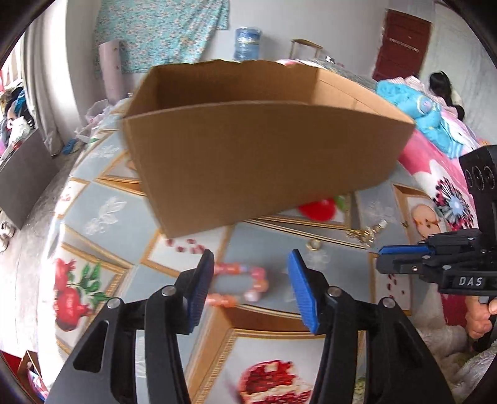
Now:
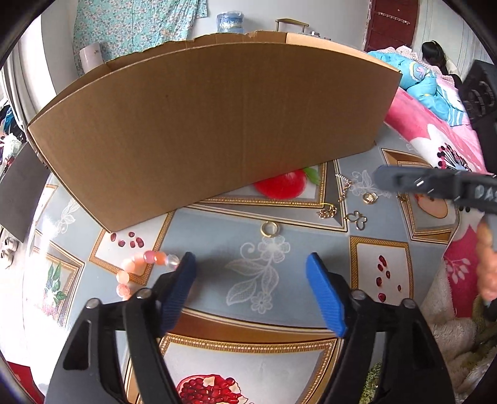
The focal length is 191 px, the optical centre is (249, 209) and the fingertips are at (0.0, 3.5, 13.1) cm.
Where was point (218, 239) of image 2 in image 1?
[274, 250]
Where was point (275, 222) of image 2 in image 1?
[317, 239]
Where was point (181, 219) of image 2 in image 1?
[241, 231]
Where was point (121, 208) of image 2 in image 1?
[185, 217]
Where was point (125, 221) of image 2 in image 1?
[186, 229]
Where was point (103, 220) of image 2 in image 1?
[168, 226]
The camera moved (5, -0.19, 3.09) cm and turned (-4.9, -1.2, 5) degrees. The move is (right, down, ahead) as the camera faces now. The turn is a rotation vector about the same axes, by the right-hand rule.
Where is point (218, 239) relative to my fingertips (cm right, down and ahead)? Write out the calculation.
In image 1: (274, 250)
Lens distortion: small
Without the rotation = (274, 250) rotated by (4.9, 1.2, -5) degrees = (280, 231)
Parallax in x = 280 - 218 = 62 px
Pixels from centre = 280 - 249 = 31 px
Depth = (focal length * move right - pixels from centre * move ahead) / parallax = (191 * 5 - 31 * 3.09) / 62 = (955 - 95.79) / 62 = 859.21 / 62 = 13.9 cm
Right of the camera = (x - centre x) * depth / focal length = (218 - 249) * 13.9 / 191 = -2.3 cm
Down from the camera = (y - centre y) * depth / focal length = (239 - 209) * 13.9 / 191 = 2.2 cm
From the fingertips = (right, down, depth) - fingertips = (-2.3, 2.2, 13.9) - (0.0, 3.5, 13.1) = (-2.3, -1.3, 0.8) cm
If I closed now, would that point be between the fingertips? maybe
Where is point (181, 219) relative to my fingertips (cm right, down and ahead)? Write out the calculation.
In image 1: (241, 231)
Lens distortion: small
Without the rotation = (241, 231) rotated by (4.9, 1.2, -5) degrees = (246, 215)
Parallax in x = 246 - 181 = 65 px
Pixels from centre = 246 - 249 = -3 px
Depth = (focal length * move right - pixels from centre * move ahead) / parallax = (191 * 5 - (-3) * 3.09) / 65 = (955 - (-9.27)) / 65 = 964.27 / 65 = 14.8 cm
Right of the camera ≈ -5.5 cm
Down from the camera ≈ 0.8 cm
From the fingertips = (right, down, depth) - fingertips = (-5.5, 0.8, 14.8) - (0.0, 3.5, 13.1) = (-5.5, -2.7, 1.7) cm
If I closed now, would that point be between the fingertips? no
